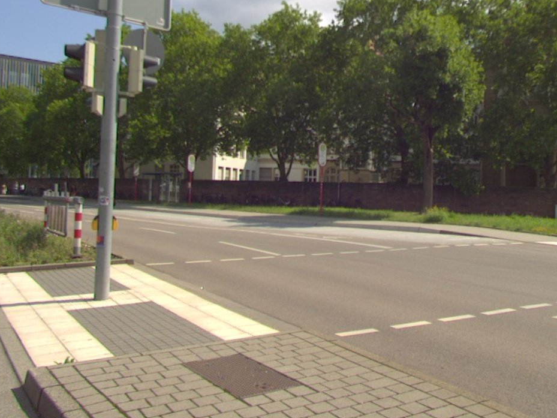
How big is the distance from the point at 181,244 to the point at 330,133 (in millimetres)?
32312

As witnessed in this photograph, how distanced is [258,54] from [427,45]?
24.4 meters

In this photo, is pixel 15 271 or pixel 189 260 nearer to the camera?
pixel 15 271

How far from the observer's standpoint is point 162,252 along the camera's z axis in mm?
13509

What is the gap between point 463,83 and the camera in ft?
89.0

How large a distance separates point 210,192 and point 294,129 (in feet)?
44.1

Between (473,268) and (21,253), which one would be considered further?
(21,253)

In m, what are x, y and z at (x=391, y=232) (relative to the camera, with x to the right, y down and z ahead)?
(4.04, 0.81, 21.10)

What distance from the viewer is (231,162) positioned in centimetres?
7883

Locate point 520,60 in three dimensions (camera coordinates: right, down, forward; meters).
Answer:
(16.70, -9.92, 39.57)

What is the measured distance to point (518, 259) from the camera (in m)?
12.3

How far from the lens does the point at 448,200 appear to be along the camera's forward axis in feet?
151

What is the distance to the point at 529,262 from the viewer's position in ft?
39.4

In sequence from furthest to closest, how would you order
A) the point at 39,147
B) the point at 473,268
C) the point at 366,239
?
the point at 39,147 > the point at 366,239 > the point at 473,268

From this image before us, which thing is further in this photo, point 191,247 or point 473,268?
point 191,247

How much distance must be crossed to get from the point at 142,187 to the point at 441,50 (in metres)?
43.0

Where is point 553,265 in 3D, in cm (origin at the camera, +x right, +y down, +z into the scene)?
(534, 106, 1131)

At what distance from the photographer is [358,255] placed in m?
13.2

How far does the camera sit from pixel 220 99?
53.7 m

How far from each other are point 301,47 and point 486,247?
3568cm

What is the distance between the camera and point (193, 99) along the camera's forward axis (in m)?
53.6

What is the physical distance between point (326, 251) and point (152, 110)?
42.5 metres

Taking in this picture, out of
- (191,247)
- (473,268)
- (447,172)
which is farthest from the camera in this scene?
(447,172)
